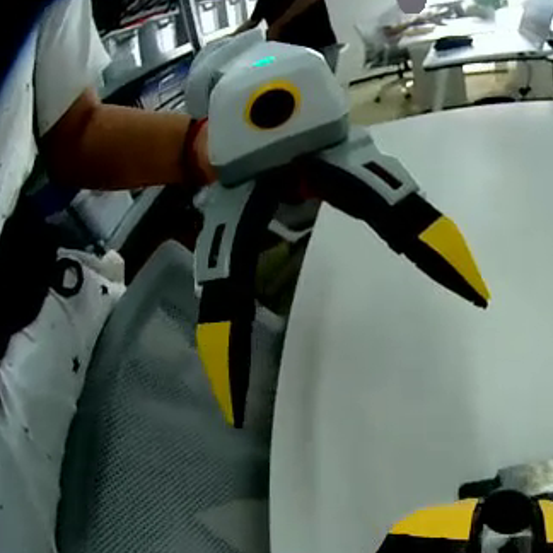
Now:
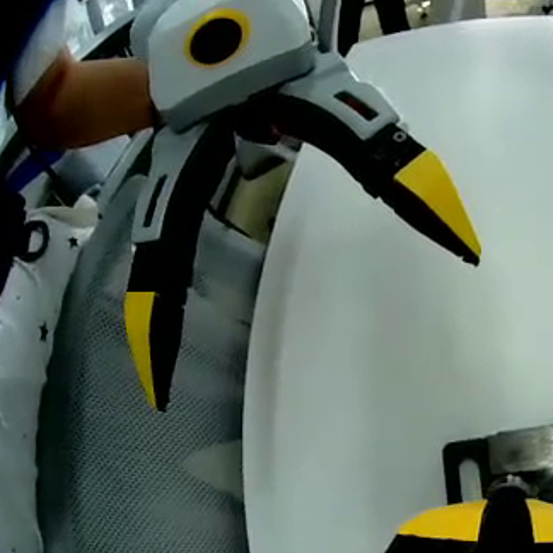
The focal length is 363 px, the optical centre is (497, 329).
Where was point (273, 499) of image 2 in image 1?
[301, 539]
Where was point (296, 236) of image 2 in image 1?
[315, 308]
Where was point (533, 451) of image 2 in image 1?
[538, 479]
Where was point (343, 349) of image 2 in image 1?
[366, 407]
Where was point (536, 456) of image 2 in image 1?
[540, 483]
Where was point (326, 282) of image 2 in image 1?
[347, 350]
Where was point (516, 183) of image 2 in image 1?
[508, 262]
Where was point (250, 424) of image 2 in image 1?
[277, 472]
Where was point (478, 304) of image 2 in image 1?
[482, 367]
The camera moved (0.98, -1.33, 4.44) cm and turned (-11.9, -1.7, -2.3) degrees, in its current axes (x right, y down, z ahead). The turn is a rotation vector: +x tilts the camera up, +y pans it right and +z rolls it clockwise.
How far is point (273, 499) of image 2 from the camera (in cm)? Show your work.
Same point in image 1: (301, 539)
Lens distortion: too large to triangulate
Depth: about 19.8 cm
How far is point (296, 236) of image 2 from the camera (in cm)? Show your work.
Same point in image 1: (315, 308)
Lens distortion: too large to triangulate
Depth: about 28.6 cm
